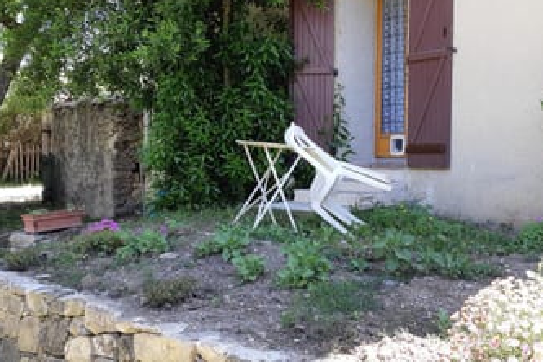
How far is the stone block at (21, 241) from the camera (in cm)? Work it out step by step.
Edges: (8, 239), (38, 239)
Physical size: about 28.8 cm
Size in pixels = 38 - 8 = 30 px
Focal length: about 580 px
Distance from the camera = focal length * physical size / size in pixels = 580 * 28.8 / 30 = 556.8 cm
